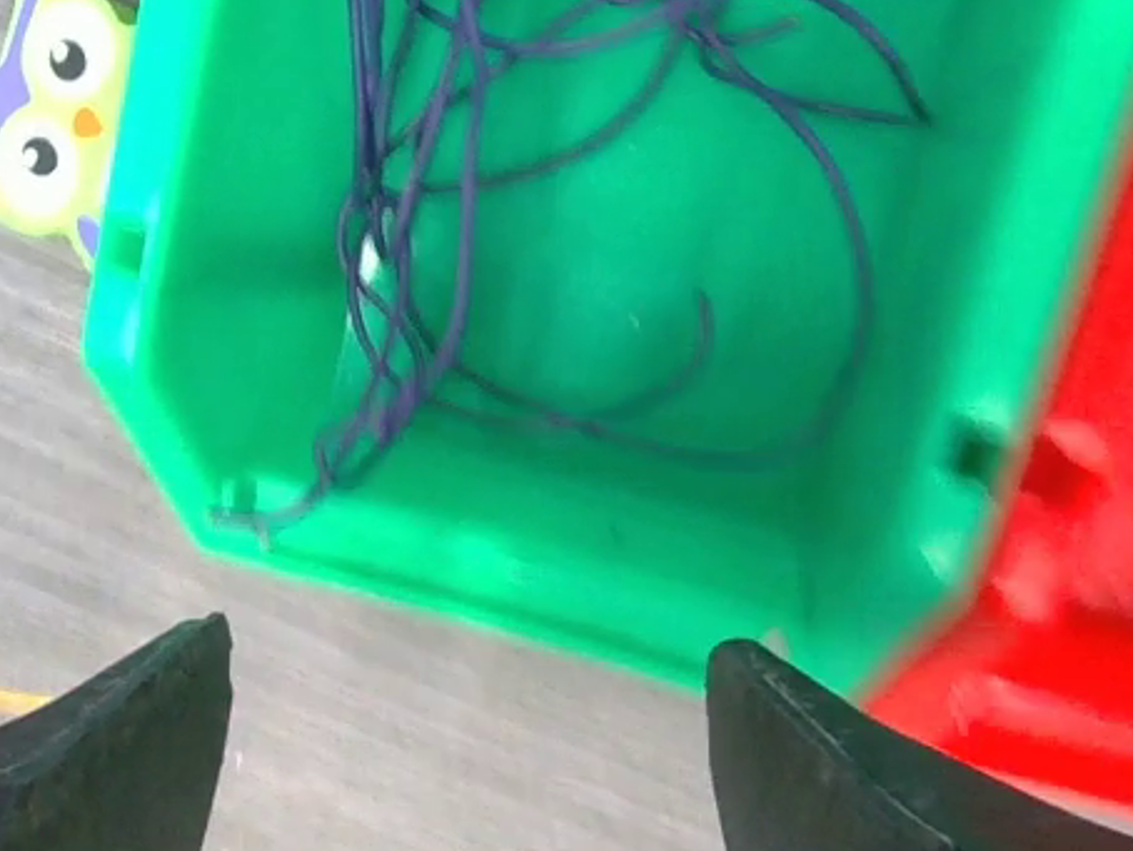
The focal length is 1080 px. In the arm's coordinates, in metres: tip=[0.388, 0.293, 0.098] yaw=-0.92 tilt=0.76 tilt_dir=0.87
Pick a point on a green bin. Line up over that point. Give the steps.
Green bin: pixel (630, 557)
Where the gripper would land: (511, 599)
Offset right in the picture ≈ 0.020 m
Offset up in the picture ≈ 0.008 m
Picture right, in the arm's axes = (cos(yaw), sin(yaw)) = (cos(-0.92), sin(-0.92)) = (0.606, -0.796)
Picture up, in the arm's axes = (-sin(yaw), cos(yaw)) = (0.796, 0.606)
Move = offset right × picture right + offset up × picture up = 0.020 × (0.606, -0.796) + 0.008 × (0.796, 0.606) = (0.018, -0.011) m
Target = tip + move = (0.388, 0.293) + (0.018, -0.011) = (0.406, 0.282) m
Distance to move = √(0.018² + (-0.011)²) = 0.021 m
Lined up before the move (within 0.02 m)? 0.021 ≥ 0.02, so no
